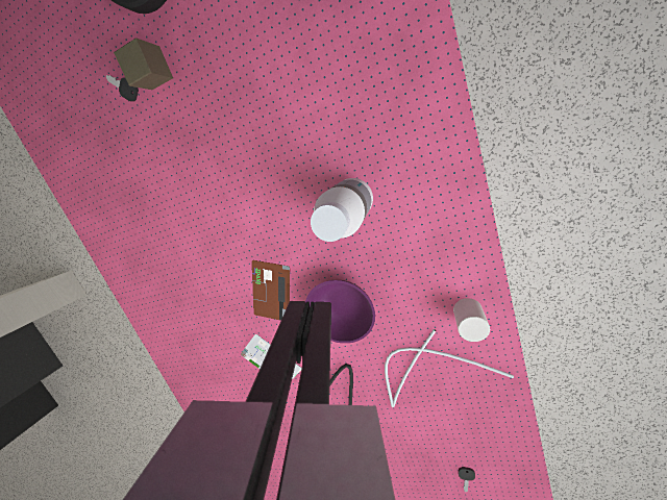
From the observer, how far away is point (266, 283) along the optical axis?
1.328 ft

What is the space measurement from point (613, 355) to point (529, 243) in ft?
1.574

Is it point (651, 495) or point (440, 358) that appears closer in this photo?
point (440, 358)

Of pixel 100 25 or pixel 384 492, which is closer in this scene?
pixel 384 492

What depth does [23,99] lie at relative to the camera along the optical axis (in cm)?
39.7

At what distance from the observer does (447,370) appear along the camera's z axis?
384mm

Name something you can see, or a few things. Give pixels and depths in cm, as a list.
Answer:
- cylinder (471, 320): 31.0 cm
- block (143, 65): 30.7 cm
- bottle (341, 209): 23.5 cm
- bowl (346, 309): 38.5 cm
- key (124, 88): 35.3 cm
- card (270, 289): 40.6 cm

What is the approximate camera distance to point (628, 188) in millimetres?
806

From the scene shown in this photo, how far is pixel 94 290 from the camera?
1.463 m

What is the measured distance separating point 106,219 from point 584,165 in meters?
1.093

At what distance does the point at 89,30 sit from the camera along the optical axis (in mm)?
342

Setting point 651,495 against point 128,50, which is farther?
point 651,495

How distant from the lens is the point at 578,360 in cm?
100.4

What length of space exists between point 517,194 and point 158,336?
3.150ft

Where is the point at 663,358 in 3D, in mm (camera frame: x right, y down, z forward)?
(1032, 341, 937)

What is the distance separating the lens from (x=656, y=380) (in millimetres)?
966

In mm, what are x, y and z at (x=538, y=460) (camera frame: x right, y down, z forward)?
(273, 281, 399)

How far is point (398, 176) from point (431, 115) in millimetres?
65
